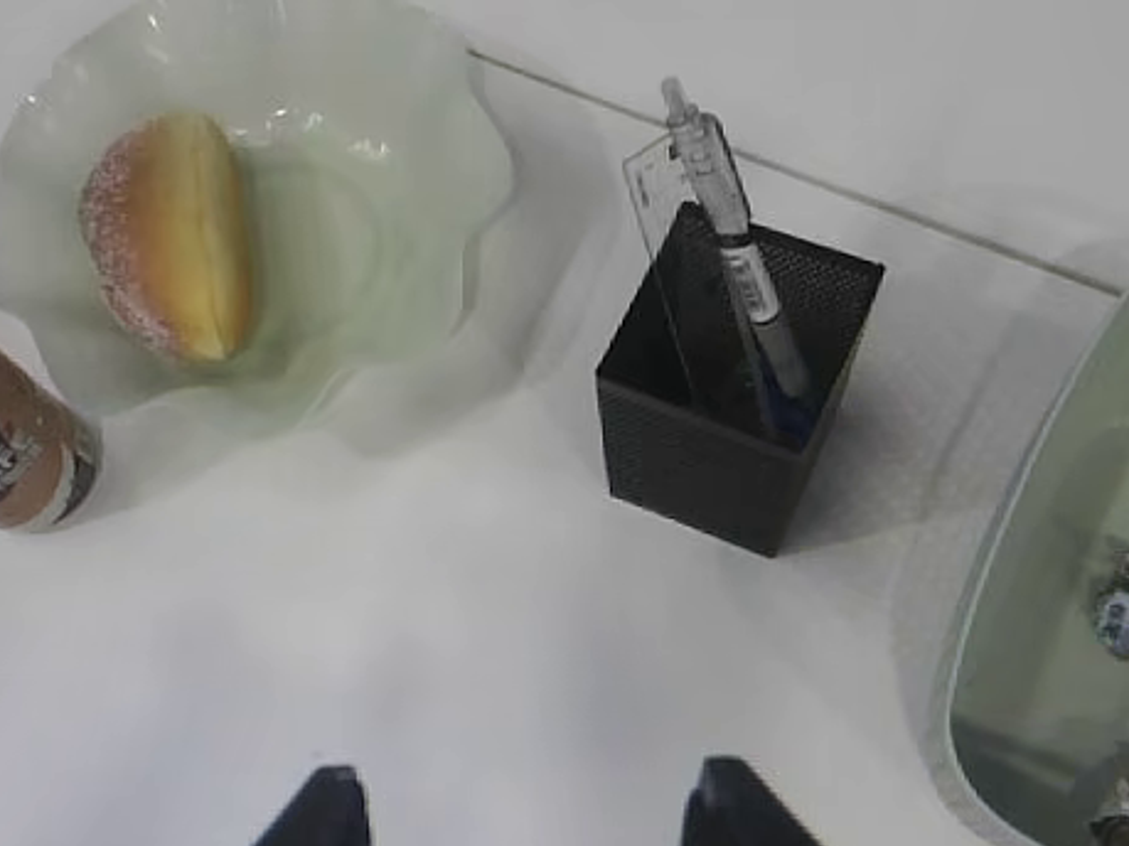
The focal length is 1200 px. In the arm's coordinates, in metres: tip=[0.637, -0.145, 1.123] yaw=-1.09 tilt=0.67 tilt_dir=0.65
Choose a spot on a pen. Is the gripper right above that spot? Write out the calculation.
Pen: pixel (739, 237)
Going straight down, the gripper lands at: (620, 817)
Offset right in the picture: about 0.046 m
Offset up in the picture: about 0.183 m
Picture right, in the arm's axes = (cos(yaw), sin(yaw)) = (cos(-1.09), sin(-1.09)) = (0.462, -0.887)
Picture up, in the arm's axes = (-sin(yaw), cos(yaw)) = (0.887, 0.462)
Move = offset right * picture right + offset up * picture up = 0.046 * (0.462, -0.887) + 0.183 * (0.887, 0.462) = (0.184, 0.044) m
New position = tip + move = (0.637, -0.145) + (0.184, 0.044) = (0.821, -0.101) m
Distance to move = sqrt(0.184^2 + 0.044^2) = 0.189 m
Lined up (within 0.02 m)? 0.189 >= 0.02, so no
